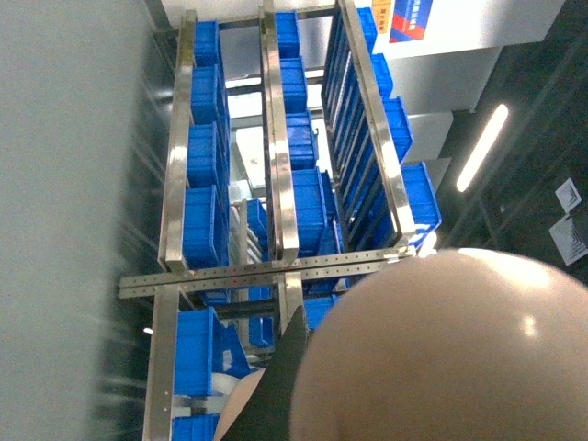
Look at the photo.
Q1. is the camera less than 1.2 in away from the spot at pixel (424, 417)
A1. No.

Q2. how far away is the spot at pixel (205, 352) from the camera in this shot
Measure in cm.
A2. 157.2 cm.

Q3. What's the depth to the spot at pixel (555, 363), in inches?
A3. 2.4 in.

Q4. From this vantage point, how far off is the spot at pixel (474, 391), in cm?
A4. 6.0 cm.

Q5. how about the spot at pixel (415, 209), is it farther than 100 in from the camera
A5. No.

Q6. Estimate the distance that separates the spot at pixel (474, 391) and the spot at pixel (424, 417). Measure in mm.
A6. 9 mm.

